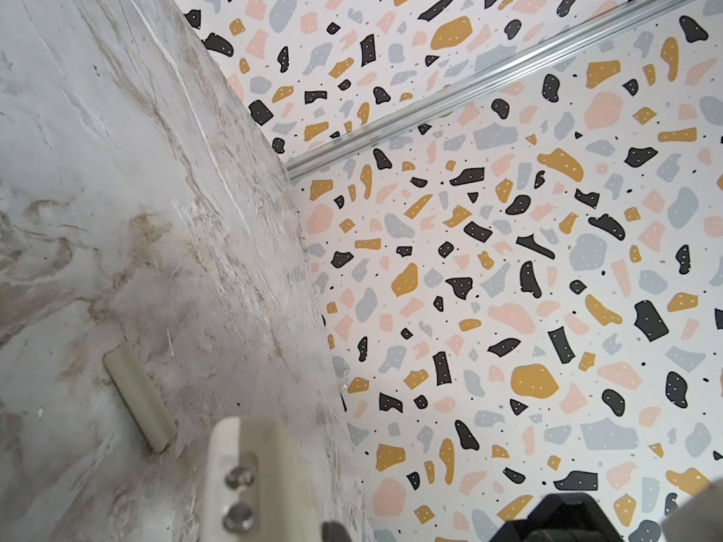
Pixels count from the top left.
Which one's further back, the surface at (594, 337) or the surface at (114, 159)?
the surface at (594, 337)

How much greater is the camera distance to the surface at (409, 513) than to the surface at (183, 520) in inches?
about 19.8 inches

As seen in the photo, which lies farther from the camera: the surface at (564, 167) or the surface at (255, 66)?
the surface at (564, 167)

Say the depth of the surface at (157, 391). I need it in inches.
about 9.0 inches

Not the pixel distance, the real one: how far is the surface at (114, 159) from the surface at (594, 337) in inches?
about 29.3 inches

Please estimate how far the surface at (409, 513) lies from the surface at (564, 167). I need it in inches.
about 23.8 inches

